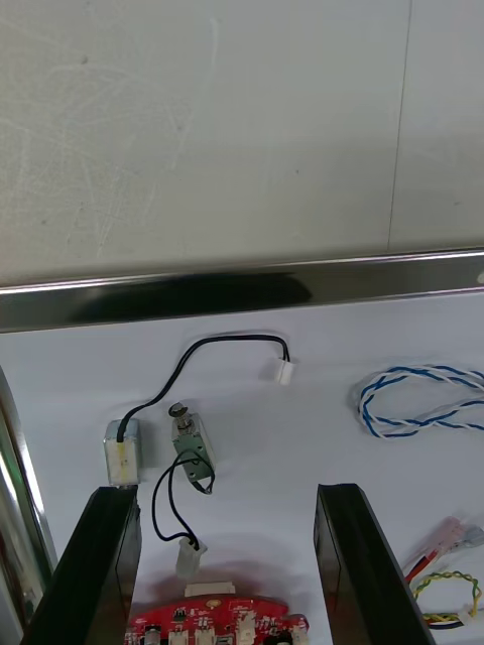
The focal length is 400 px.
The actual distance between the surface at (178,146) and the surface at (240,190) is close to 0.022 m.
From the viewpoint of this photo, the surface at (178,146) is 0.114 m away.
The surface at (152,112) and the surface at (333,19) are 0.056 m apart.
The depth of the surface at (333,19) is 0.108 m.
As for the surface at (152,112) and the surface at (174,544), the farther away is the surface at (174,544).
